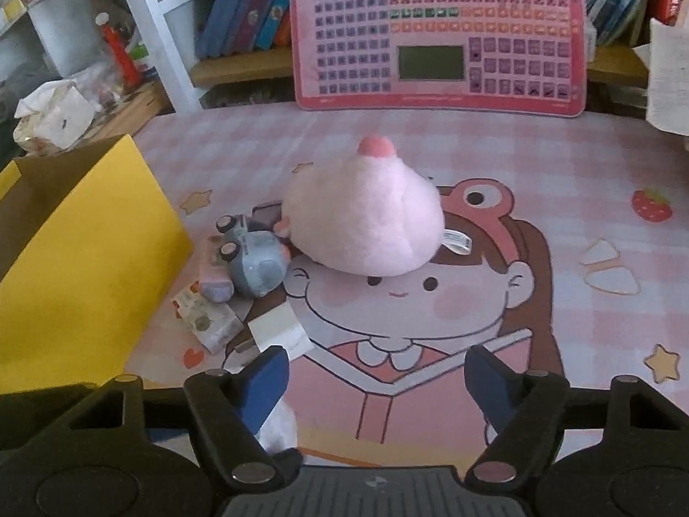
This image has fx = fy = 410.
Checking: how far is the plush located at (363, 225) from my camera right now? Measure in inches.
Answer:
I'd estimate 8.8 in.
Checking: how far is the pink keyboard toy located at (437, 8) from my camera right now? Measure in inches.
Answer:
I'd estimate 14.0 in.
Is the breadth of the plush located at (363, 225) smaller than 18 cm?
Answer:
Yes.
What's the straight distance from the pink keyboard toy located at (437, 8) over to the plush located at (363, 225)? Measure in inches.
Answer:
Approximately 10.9 in.
